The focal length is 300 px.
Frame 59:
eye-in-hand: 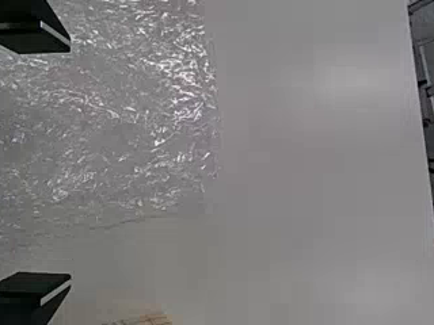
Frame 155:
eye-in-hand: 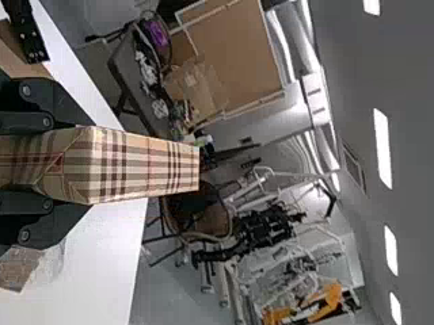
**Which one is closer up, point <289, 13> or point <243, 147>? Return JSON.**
{"estimate": "point <289, 13>"}

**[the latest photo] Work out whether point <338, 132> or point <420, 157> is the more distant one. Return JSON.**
{"estimate": "point <338, 132>"}

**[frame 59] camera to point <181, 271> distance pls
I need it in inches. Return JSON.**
{"estimate_in": 10.7}

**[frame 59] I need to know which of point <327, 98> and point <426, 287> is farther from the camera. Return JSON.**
{"estimate": "point <426, 287>"}

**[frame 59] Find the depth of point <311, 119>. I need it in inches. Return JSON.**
{"estimate_in": 13.8}

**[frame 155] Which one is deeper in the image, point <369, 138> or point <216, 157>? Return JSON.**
{"estimate": "point <216, 157>"}

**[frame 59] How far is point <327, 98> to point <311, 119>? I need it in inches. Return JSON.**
{"estimate_in": 1.6}

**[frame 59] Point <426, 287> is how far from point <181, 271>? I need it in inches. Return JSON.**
{"estimate_in": 15.1}

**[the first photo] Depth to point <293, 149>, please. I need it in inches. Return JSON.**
{"estimate_in": 13.3}

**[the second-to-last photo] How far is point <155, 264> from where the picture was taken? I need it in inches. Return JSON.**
{"estimate_in": 10.3}

